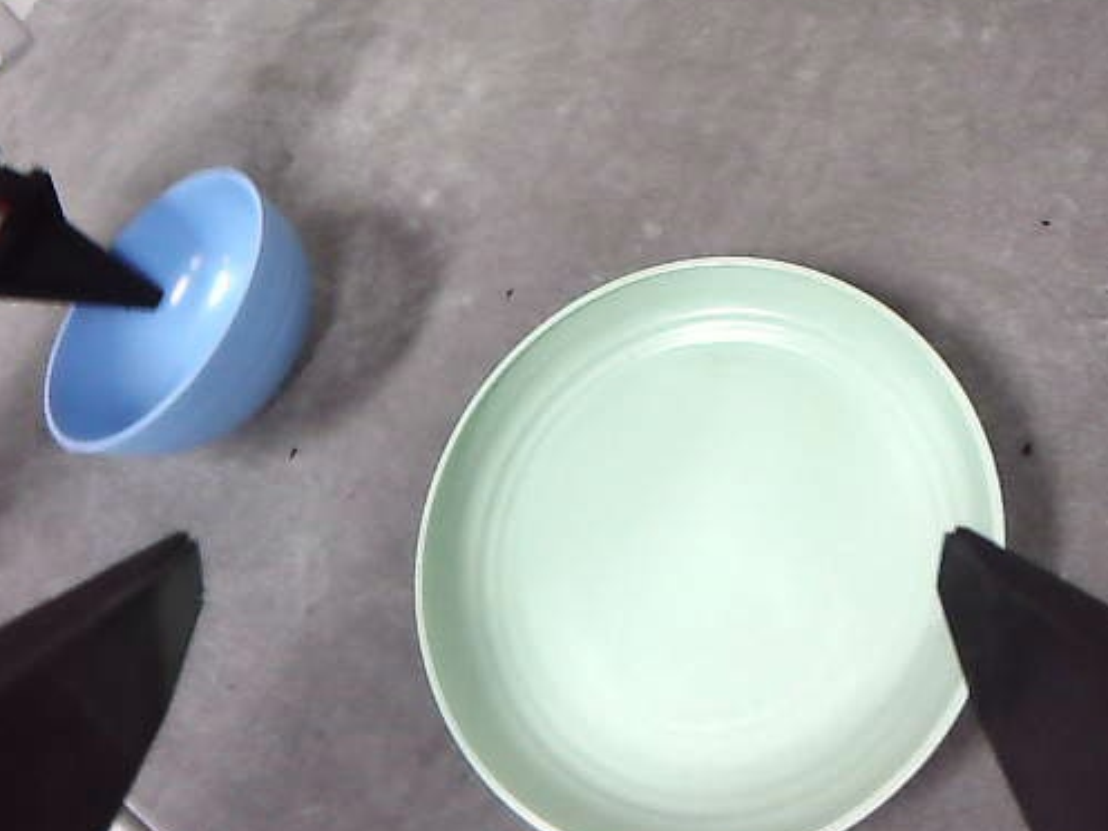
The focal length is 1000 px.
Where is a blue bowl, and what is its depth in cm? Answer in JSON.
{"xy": [141, 380], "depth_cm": 48.3}
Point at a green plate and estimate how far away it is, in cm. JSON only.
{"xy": [698, 492], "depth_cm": 35.3}
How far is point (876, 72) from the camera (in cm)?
40.4
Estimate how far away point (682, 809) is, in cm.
31.5
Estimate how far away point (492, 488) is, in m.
0.38
